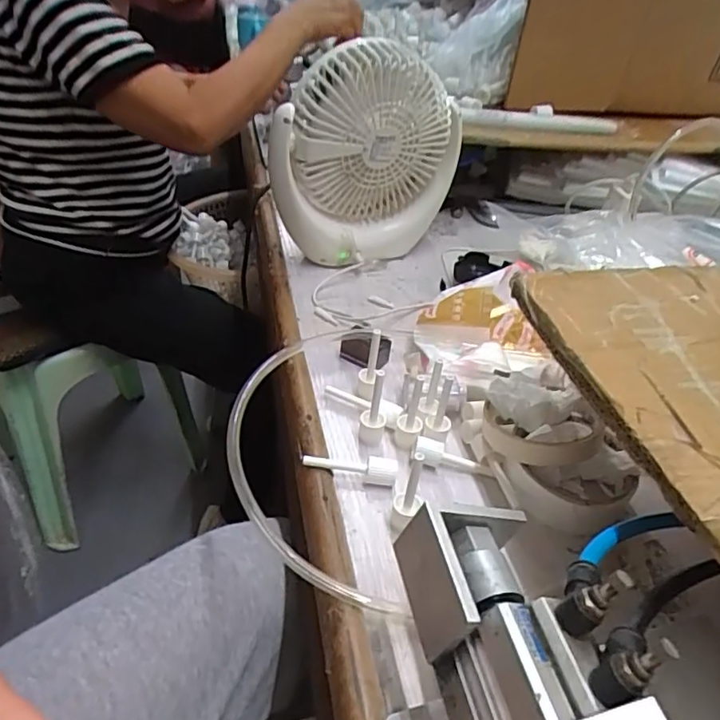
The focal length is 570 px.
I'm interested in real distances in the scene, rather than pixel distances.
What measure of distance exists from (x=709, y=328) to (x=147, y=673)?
406 millimetres

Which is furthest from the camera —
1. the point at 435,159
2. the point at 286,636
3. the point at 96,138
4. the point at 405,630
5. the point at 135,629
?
the point at 96,138

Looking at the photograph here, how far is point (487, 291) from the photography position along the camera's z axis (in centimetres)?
49.8

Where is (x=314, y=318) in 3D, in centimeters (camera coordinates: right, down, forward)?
(-4.3, -4.0, 54.9)

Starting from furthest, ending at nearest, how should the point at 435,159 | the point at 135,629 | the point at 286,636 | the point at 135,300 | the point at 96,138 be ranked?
the point at 135,300 > the point at 96,138 > the point at 435,159 > the point at 286,636 > the point at 135,629

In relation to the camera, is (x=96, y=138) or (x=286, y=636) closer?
(x=286, y=636)

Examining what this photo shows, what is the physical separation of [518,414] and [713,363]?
129 millimetres

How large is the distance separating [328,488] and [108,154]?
63.8 cm

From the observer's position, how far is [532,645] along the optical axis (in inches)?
8.69

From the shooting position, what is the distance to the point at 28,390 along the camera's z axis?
36.28 inches

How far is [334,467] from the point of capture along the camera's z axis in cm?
39.3

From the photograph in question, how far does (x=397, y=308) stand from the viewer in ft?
1.875

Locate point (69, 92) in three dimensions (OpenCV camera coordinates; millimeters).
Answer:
(-338, -311, 663)

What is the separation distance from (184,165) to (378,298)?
3.271 feet

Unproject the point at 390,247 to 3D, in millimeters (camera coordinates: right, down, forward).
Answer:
(34, -125, 637)

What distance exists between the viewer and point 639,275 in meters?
0.390

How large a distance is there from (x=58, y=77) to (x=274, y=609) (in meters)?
0.625

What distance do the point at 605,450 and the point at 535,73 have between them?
539 millimetres

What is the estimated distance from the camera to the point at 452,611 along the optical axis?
241mm

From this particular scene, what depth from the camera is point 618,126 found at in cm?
72.2

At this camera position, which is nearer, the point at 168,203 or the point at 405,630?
the point at 405,630

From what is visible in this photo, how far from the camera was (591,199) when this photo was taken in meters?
0.741
